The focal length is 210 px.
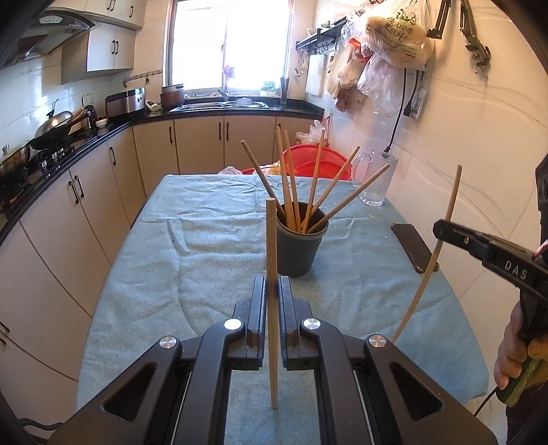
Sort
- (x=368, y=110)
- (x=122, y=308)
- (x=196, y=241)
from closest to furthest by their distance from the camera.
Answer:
(x=122, y=308)
(x=196, y=241)
(x=368, y=110)

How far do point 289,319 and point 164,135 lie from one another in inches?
63.19

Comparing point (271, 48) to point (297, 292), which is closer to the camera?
point (297, 292)

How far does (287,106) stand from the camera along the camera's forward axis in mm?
1518

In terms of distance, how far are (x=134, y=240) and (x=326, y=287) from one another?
38.2 centimetres

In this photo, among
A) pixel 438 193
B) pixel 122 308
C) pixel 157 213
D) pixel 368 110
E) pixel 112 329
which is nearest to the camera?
pixel 112 329

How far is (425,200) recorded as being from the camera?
0.551 m

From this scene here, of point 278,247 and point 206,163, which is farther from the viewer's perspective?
point 206,163

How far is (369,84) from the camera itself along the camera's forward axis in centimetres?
57.8

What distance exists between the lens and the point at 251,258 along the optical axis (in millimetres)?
370

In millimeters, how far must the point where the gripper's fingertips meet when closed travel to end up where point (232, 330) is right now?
59

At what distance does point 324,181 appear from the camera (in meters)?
0.636

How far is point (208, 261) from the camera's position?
1.160 feet

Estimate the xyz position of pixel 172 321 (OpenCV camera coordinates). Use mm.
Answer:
(-143, 134, 257)

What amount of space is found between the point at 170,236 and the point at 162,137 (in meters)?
1.282

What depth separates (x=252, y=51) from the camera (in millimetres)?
1421

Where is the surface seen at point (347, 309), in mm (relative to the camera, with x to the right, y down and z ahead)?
(120, 130, 304)

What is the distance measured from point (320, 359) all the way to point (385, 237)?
0.470 m

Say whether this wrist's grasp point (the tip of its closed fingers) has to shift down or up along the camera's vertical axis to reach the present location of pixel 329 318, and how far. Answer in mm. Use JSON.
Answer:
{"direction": "down", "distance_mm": 102}

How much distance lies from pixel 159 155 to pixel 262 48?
1348mm

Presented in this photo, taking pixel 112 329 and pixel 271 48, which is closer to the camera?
pixel 112 329

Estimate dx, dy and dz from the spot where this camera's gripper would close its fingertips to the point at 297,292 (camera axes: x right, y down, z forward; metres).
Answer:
(0.041, 0.069, 0.195)

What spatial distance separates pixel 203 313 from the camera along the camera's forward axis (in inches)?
10.86

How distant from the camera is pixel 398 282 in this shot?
35.2cm

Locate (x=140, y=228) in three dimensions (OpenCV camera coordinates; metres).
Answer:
(-0.284, 0.001, 0.393)

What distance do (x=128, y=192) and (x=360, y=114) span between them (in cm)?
157.8

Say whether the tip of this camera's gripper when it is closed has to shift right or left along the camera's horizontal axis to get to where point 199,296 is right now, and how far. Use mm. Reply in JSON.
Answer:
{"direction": "left", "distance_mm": 111}
